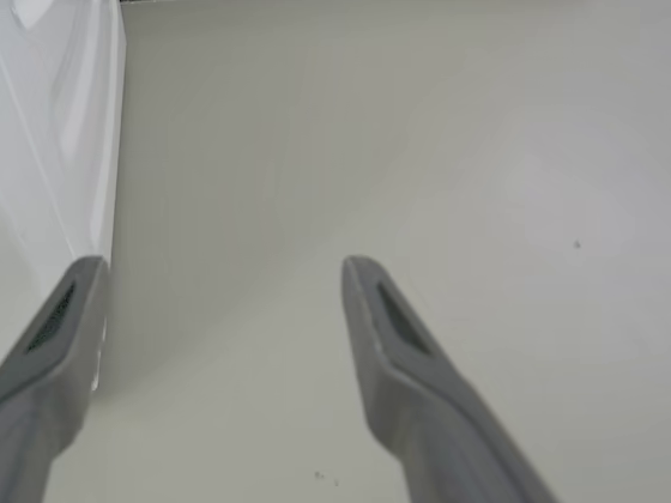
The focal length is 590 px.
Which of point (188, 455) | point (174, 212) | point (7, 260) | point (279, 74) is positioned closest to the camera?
point (7, 260)

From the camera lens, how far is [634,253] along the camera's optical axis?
2.008ft

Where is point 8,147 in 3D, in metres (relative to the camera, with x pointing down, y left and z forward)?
(-0.048, 0.148, 0.247)

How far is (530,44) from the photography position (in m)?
0.800

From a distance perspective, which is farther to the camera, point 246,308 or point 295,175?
point 295,175

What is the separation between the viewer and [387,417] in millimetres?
91

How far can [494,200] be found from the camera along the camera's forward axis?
0.635m

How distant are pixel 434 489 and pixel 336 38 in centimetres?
76.2

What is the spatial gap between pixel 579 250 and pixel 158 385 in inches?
16.00

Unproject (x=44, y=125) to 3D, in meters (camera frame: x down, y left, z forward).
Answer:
(-0.072, 0.162, 0.309)

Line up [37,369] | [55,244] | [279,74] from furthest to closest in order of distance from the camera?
[279,74] → [55,244] → [37,369]

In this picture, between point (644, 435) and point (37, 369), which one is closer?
point (37, 369)

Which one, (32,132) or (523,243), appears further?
(523,243)

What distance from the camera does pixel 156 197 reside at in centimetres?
59.0

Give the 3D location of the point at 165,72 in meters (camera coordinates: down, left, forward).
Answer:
(-0.223, 0.208, 0.707)

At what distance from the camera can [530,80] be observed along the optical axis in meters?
0.758

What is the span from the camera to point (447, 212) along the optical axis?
0.619m

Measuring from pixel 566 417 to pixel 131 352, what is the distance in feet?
1.150

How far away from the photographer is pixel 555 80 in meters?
0.761

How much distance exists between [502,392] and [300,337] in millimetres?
166

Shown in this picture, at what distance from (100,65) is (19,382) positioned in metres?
0.512

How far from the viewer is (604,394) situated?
0.518 m

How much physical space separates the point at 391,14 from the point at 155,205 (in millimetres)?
437
